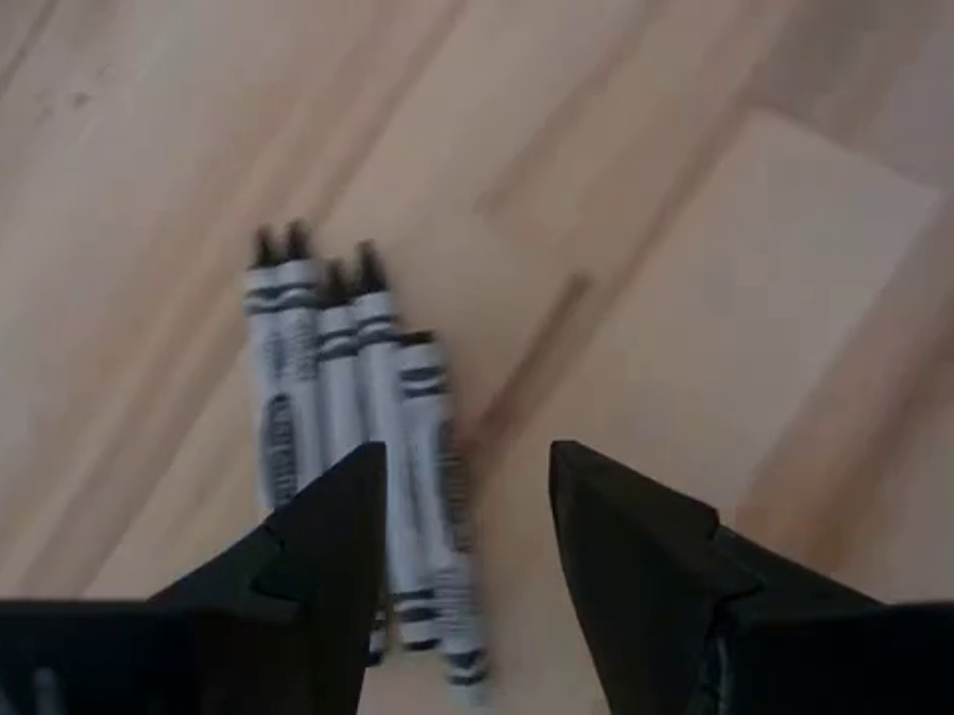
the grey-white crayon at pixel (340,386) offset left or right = Left 3 centimetres
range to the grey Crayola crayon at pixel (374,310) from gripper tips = 6 centimetres
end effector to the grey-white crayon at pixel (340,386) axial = 4 centimetres
